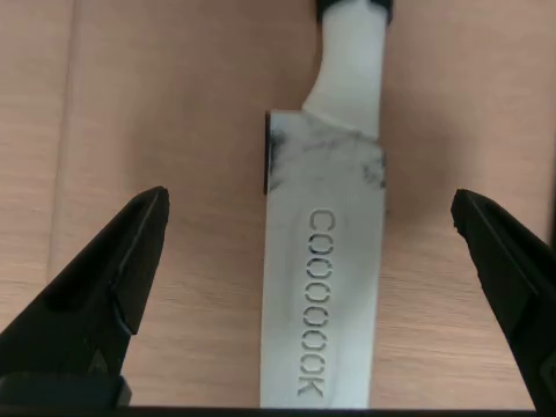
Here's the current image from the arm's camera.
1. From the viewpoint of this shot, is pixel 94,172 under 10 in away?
Yes
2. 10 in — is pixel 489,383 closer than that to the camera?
Yes
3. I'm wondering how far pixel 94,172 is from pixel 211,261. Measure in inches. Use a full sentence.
The straight-line distance between pixel 211,261 and pixel 94,172 is 2.5 in.
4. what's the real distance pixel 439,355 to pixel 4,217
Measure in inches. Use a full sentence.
The estimated distance from pixel 4,217 to pixel 439,355 is 7.9 in.
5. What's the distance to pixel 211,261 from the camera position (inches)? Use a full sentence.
The range from the camera to pixel 211,261 is 6.5 in.
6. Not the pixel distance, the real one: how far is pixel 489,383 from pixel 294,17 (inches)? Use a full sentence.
distance from pixel 489,383 to pixel 294,17 is roughly 7.3 in
